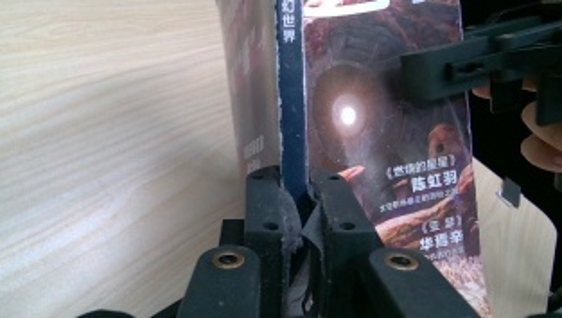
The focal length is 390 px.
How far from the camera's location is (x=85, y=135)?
249 mm

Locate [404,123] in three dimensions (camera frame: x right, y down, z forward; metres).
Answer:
(0.063, -0.018, 0.204)

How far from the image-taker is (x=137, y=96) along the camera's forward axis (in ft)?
0.973

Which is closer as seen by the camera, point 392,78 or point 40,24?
point 392,78

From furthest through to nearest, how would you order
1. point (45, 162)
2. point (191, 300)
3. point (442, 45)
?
point (45, 162) > point (442, 45) > point (191, 300)

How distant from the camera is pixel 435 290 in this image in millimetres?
64

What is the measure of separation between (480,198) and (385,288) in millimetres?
389

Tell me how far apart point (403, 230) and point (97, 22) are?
30.7 centimetres

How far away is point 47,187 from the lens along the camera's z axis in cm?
21.2

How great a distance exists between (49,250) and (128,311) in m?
0.051

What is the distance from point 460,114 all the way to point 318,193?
0.475 feet

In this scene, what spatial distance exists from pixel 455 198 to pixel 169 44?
0.280 meters

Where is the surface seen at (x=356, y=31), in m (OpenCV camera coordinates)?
(0.036, -0.062, 0.197)

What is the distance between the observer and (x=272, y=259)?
0.078m

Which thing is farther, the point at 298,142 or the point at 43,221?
the point at 43,221

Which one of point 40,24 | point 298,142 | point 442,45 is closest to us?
point 298,142

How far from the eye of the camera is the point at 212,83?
350 millimetres

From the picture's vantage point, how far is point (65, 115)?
0.831 feet

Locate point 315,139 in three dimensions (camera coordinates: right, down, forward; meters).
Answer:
(0.016, -0.009, 0.194)

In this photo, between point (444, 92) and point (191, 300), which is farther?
point (444, 92)

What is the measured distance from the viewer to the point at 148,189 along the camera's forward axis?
0.794 ft

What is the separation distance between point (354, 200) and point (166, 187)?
181 millimetres

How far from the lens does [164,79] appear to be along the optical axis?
12.78 inches
